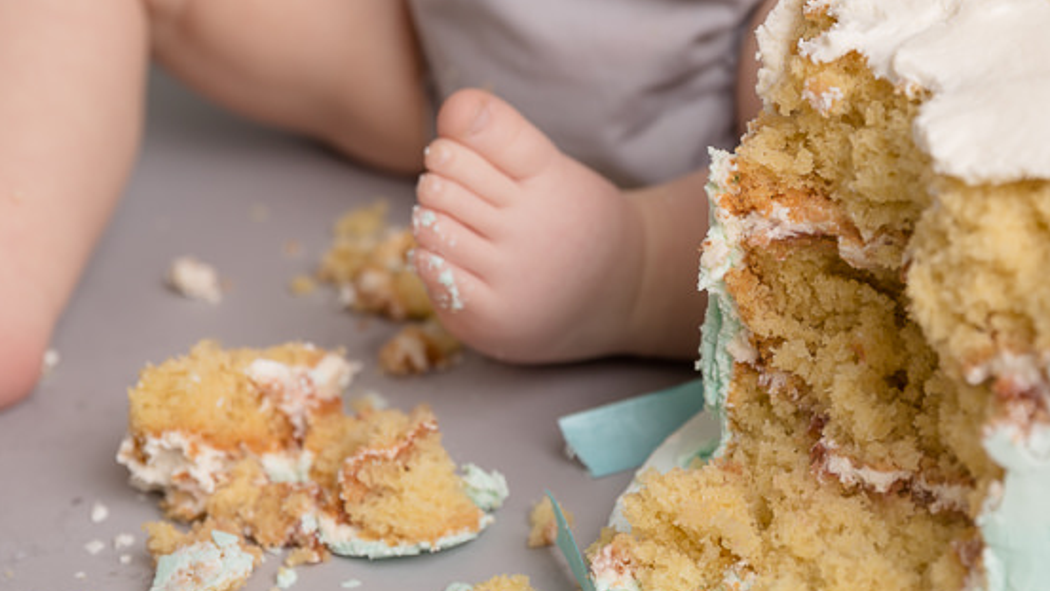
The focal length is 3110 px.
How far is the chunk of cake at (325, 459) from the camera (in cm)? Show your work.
Edge pixels: (129, 415), (506, 489)
Actual size ≈ 8.2 cm
Size in pixels = sqrt((506 - 129)^2 + (489 - 415)^2) = 384 px
Depth = focal length * actual size / size in pixels = 3110 * 8.2 / 384 = 66.4 cm
